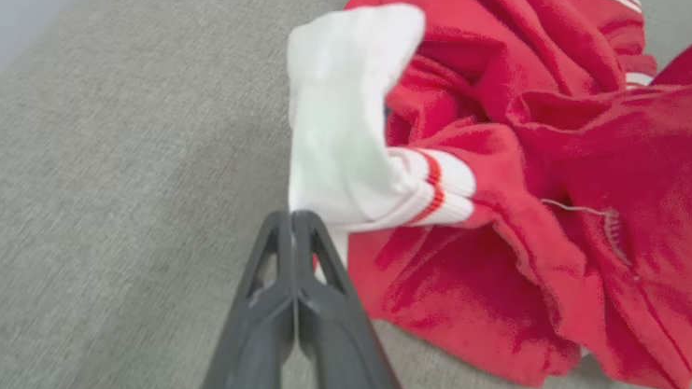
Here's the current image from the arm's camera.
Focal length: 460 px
(1) How far is the surface at (519, 330) to the surface at (525, 367) in inches?
Solution: 0.5 inches
(2) what depth is the surface at (519, 330) at
Use inches.
Solution: 8.0 inches
(3) What's the camera depth reading for the surface at (215, 304) in inches?
Solution: 7.5 inches
(4) Estimate how far from the lens the surface at (249, 221) is. Use inches.
Solution: 8.3 inches
(5) Given 14 inches, is the surface at (43, 248) nearer the camera than that? (yes/no)
Solution: Yes
(6) How far into the scene is the surface at (197, 250), counting from the camera in inches?
Solution: 7.9 inches
(7) distance the surface at (249, 221) and the surface at (43, 248)
Use inches.
Solution: 3.7 inches
